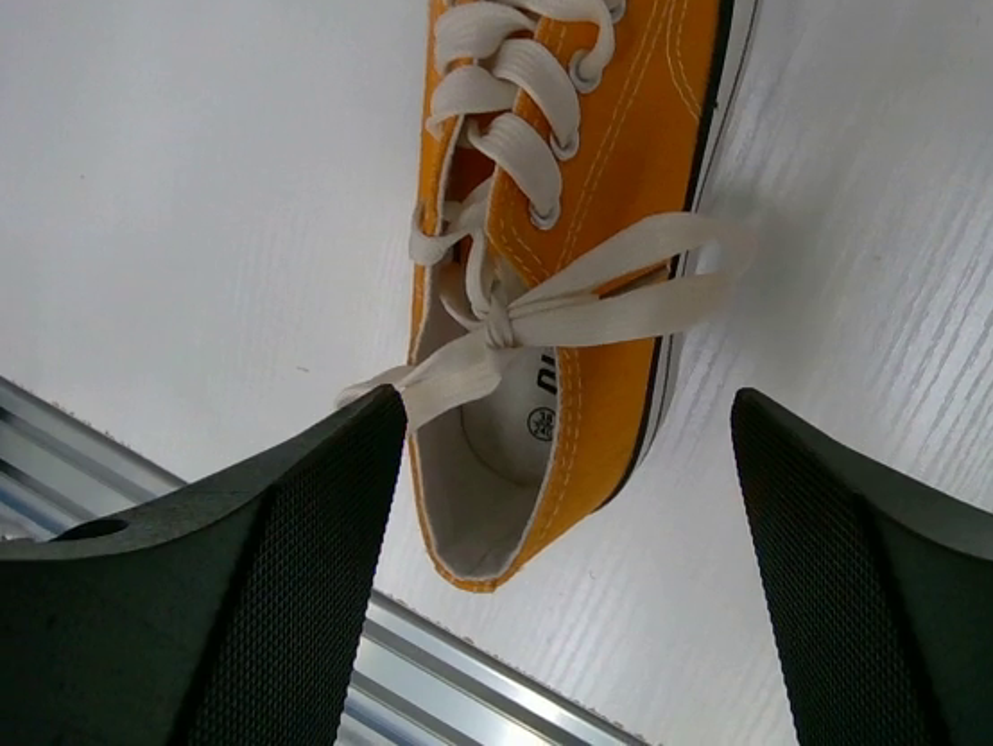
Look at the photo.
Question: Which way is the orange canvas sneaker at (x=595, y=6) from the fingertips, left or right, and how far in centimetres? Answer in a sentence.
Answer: It's 0.7cm to the right.

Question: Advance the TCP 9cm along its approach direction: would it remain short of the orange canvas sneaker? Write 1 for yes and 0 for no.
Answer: 0

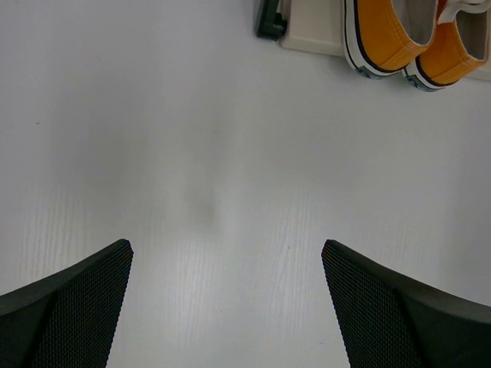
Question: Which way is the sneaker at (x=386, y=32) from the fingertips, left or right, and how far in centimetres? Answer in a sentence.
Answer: It's 13.8cm to the right.

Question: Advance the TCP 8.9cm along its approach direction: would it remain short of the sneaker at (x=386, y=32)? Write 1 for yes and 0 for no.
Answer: 1

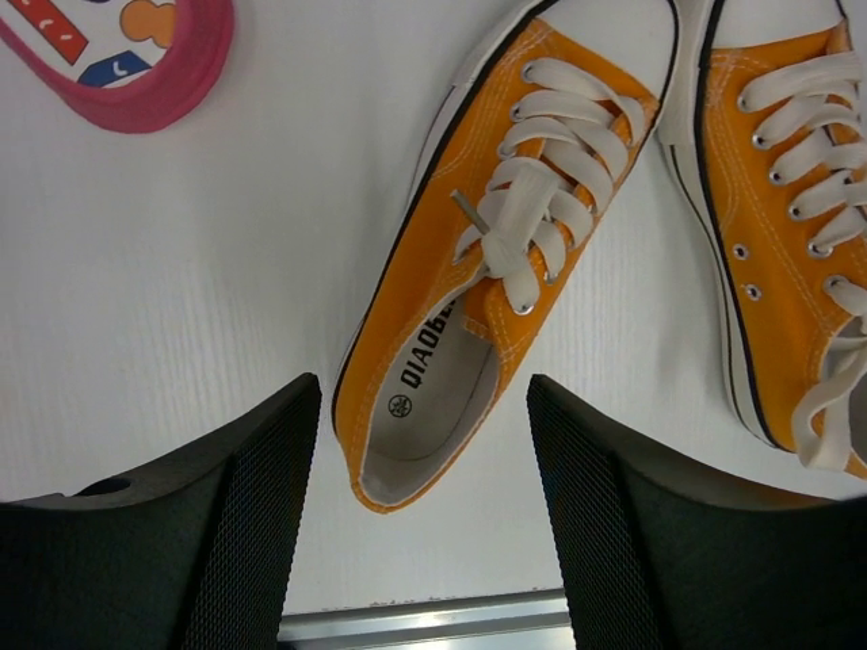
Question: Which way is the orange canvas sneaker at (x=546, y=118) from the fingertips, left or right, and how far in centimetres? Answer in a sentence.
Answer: It's 4.8cm to the right.

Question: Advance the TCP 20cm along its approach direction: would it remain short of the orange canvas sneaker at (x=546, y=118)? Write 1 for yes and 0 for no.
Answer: 0

